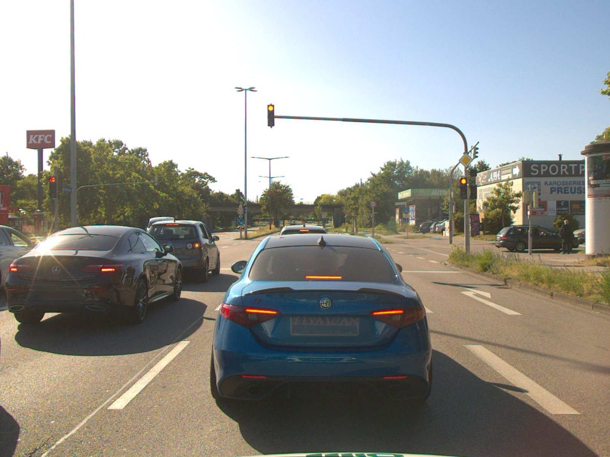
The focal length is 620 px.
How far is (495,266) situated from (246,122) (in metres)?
45.7

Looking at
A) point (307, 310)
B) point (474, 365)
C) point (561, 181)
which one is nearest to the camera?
point (307, 310)

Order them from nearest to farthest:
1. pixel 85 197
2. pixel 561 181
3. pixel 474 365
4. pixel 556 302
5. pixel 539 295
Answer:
pixel 474 365, pixel 556 302, pixel 539 295, pixel 561 181, pixel 85 197

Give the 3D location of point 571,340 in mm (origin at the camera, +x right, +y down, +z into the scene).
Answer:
(3664, 1470, 8386)

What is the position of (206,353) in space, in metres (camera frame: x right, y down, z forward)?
(-1.18, 1.43, 7.41)

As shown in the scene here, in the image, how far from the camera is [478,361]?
7024mm

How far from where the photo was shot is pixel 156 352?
7.37 metres

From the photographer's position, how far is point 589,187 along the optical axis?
22596 millimetres

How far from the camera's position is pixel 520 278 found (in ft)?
54.1

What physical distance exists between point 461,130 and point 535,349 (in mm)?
17924

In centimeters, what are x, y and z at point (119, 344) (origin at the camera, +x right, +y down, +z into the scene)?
(-241, 143, 809)

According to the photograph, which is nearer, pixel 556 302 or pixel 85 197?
pixel 556 302

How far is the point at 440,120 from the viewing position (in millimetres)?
24644

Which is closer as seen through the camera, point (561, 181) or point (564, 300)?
point (564, 300)

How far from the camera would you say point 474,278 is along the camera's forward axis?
1848 centimetres

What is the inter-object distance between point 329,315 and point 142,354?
11.4ft

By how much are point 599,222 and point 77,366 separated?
2053cm

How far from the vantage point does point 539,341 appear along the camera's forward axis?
8374 mm

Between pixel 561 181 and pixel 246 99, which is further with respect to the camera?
pixel 246 99

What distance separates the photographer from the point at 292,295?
179 inches

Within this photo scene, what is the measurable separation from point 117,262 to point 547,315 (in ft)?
23.9

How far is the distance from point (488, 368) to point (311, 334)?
112 inches

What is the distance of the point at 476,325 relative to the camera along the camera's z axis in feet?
31.8
